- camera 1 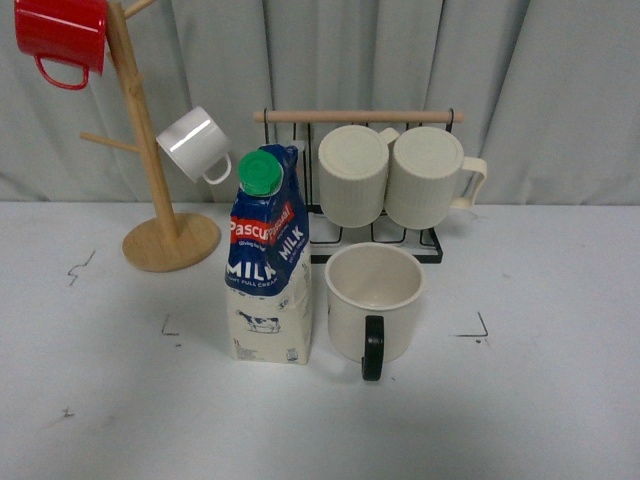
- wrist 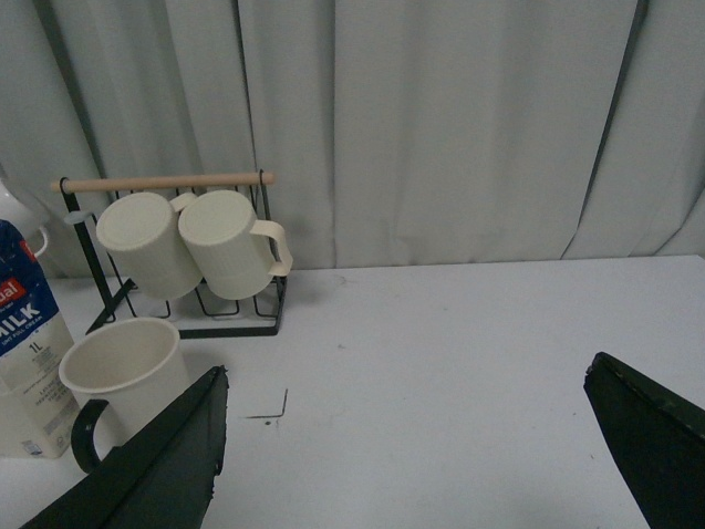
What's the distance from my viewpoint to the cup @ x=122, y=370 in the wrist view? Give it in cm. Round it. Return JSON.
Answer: {"value_cm": 42}
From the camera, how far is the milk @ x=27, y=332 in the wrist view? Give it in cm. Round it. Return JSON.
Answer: {"value_cm": 34}
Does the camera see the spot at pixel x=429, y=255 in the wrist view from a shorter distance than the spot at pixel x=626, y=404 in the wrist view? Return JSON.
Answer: {"value": false}
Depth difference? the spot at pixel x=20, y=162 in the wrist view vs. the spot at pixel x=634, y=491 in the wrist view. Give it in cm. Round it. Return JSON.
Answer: {"value_cm": 45}
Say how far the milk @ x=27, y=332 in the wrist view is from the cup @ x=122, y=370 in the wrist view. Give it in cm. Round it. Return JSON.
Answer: {"value_cm": 9}
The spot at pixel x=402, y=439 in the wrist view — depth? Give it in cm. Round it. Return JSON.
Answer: {"value_cm": 39}
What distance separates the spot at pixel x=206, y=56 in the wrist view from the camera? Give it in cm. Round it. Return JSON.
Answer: {"value_cm": 47}
